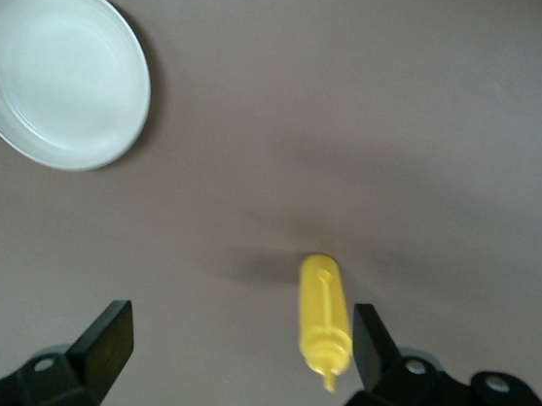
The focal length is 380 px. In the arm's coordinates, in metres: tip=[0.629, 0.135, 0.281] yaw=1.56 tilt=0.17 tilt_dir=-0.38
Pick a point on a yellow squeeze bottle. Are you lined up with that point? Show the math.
Yellow squeeze bottle: pixel (325, 343)
Spot straight below the gripper: (274, 159)
Error right in the picture ≈ 0.051 m
Error up in the picture ≈ -0.133 m
Picture right, in the arm's axes = (cos(yaw), sin(yaw)) = (cos(1.56), sin(1.56)) = (0.011, 1.000)
Picture up, in the arm's axes = (-sin(yaw), cos(yaw)) = (-1.000, 0.011)
Move = error right × picture right + error up × picture up = 0.051 × (0.011, 1.000) + (-0.133) × (-1.000, 0.011) = (0.134, 0.050) m
Target = tip + move = (0.629, 0.135) + (0.134, 0.050) = (0.763, 0.185) m
Length of the move = √(0.134² + 0.050²) = 0.143 m
Lined up (within 0.02 m)? 0.143 ≥ 0.02, so no
